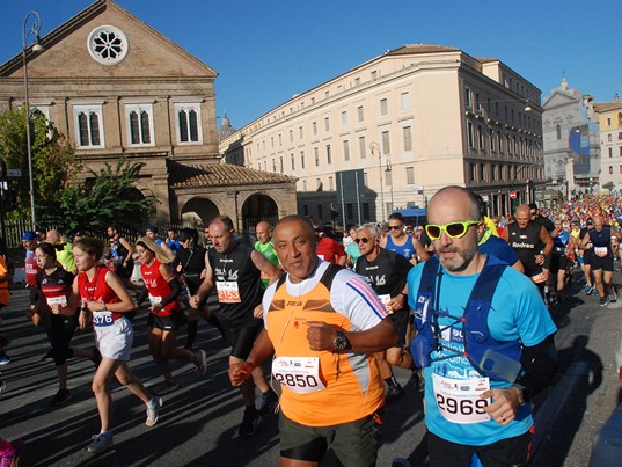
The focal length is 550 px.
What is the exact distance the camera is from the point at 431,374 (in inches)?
110

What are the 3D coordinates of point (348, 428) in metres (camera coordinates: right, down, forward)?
(0.20, 1.07, 3.01)

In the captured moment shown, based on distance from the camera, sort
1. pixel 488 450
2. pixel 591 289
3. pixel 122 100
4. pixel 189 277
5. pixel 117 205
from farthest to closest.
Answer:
1. pixel 122 100
2. pixel 117 205
3. pixel 591 289
4. pixel 189 277
5. pixel 488 450

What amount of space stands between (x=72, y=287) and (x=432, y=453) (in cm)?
487

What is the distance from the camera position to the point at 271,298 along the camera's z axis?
10.9ft

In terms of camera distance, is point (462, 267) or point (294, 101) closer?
point (462, 267)

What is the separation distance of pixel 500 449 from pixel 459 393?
32 centimetres

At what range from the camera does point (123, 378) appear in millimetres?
5381

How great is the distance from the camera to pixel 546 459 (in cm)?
449

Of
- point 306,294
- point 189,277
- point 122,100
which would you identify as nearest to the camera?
point 306,294

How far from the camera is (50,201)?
25016 millimetres

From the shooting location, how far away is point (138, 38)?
37.5 meters

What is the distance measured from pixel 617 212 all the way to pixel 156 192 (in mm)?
27004

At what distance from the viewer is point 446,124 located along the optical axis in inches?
2010

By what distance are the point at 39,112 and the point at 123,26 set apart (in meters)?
10.0

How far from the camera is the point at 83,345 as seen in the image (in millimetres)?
9704

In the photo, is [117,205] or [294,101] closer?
[117,205]

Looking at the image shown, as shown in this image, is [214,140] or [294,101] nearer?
[214,140]

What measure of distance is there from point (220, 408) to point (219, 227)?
6.79 feet

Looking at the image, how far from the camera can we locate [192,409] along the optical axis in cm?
615

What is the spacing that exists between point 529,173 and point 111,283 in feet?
259

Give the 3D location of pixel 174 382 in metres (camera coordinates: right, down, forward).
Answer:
(-1.76, 1.92, 7.06)

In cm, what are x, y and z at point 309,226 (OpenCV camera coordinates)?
(-1, -4, 329)
